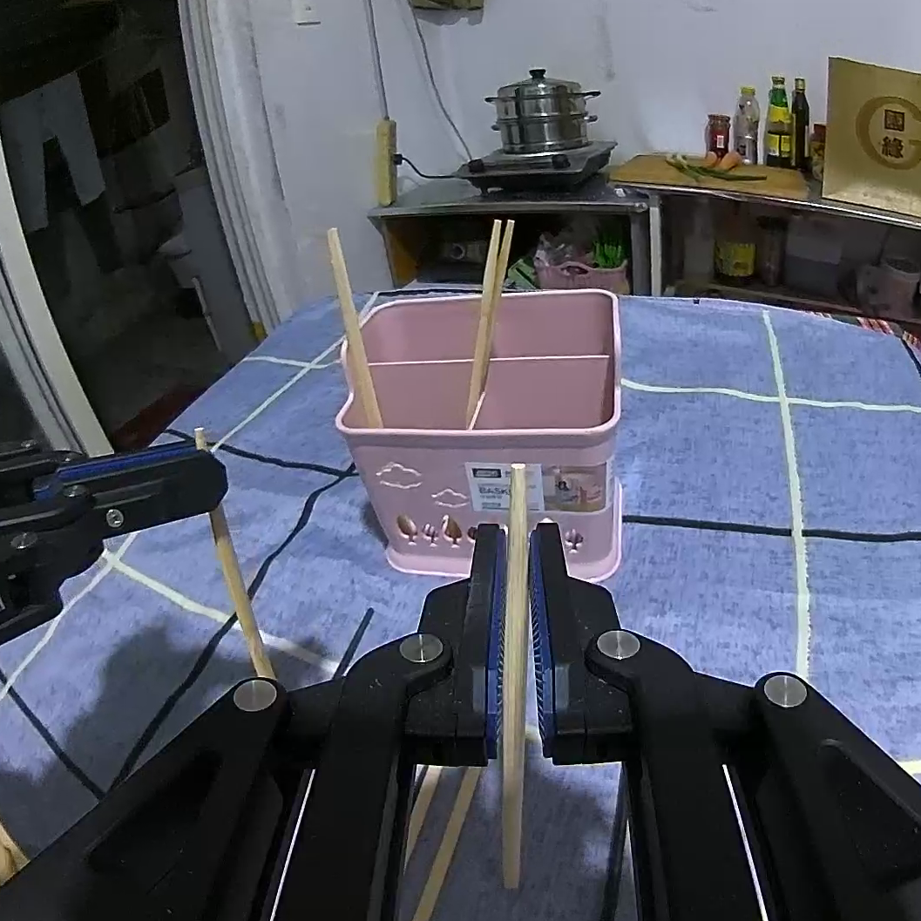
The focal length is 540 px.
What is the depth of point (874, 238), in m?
1.181
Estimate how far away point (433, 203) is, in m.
1.300
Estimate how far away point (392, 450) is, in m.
0.269
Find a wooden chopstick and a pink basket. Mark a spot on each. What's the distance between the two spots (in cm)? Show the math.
Wooden chopstick: at (333, 240), depth: about 26.3 cm
Pink basket: at (435, 476), depth: about 27.4 cm
Offset across the image: about 13.5 cm
Depth offset = 27.4 - 26.3 = 1.1 cm
Straight-line distance = sqrt(offset across the image^2 + depth offset^2) = sqrt(13.5^2 + 1.1^2) = 13.5 cm
